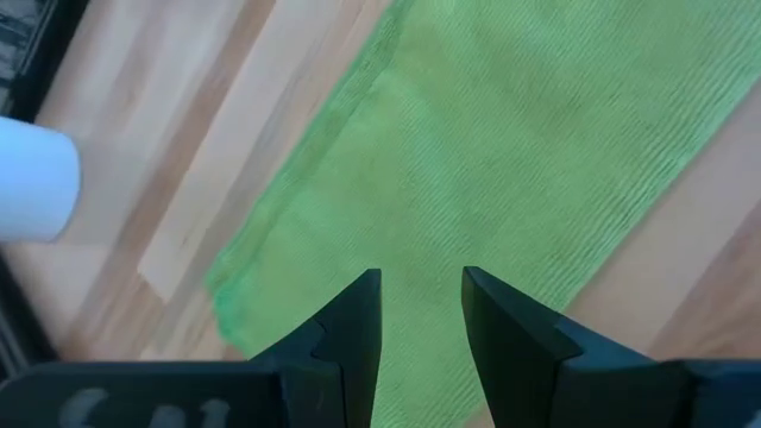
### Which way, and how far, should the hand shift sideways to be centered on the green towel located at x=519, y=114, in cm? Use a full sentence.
Seen from the wrist camera, the green towel located at x=519, y=114 is offset from the fingertips by 4.8 centimeters to the right.

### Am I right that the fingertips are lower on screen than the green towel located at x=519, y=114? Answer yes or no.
Yes.

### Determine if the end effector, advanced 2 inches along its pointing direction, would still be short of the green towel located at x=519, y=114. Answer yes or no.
Yes.

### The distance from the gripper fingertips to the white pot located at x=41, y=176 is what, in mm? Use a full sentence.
The Euclidean distance from the gripper fingertips to the white pot located at x=41, y=176 is 335 millimeters.

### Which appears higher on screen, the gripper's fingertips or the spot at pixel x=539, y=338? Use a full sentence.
In the picture, the gripper's fingertips appear higher than the spot at pixel x=539, y=338.

